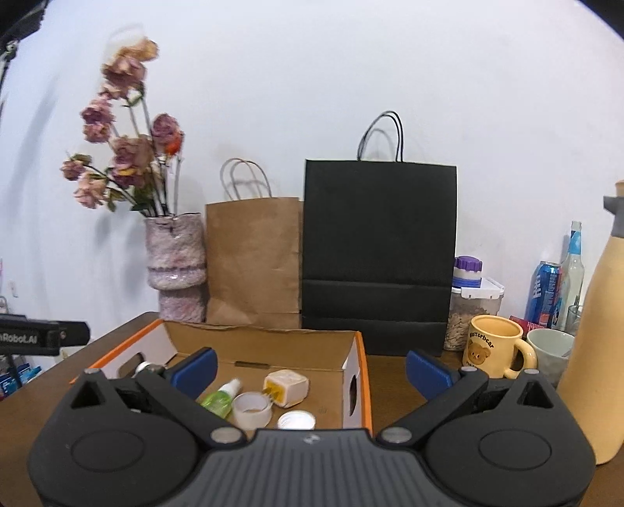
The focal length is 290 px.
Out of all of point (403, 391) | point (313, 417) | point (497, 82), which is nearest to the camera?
point (313, 417)

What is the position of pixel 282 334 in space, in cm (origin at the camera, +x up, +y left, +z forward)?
(-7.9, 4.6, 42.8)

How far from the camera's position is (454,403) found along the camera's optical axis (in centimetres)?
6.7

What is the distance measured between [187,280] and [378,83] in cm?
55.6

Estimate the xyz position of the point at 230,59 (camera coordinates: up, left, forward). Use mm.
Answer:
(513, 191, 504)

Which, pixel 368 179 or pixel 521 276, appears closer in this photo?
pixel 368 179

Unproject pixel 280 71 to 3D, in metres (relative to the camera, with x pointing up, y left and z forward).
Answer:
(0.449, 0.071, 0.499)

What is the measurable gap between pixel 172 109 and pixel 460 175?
67.3 centimetres

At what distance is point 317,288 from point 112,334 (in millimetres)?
460

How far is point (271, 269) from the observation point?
0.537 metres

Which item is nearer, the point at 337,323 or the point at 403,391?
the point at 403,391

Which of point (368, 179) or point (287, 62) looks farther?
point (287, 62)

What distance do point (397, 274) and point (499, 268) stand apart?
274mm

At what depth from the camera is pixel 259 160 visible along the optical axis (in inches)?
21.99

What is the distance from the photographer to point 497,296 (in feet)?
1.416

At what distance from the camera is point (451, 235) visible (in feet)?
1.389

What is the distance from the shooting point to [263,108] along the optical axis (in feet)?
1.731

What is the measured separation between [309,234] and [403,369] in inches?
10.57

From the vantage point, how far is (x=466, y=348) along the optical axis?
1.400 ft

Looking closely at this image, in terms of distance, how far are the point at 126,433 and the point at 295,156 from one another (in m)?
0.573

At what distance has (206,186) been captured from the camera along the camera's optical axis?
59.1 cm

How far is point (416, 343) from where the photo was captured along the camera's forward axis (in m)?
0.471

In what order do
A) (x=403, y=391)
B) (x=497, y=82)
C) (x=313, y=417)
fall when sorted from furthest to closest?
(x=497, y=82), (x=403, y=391), (x=313, y=417)
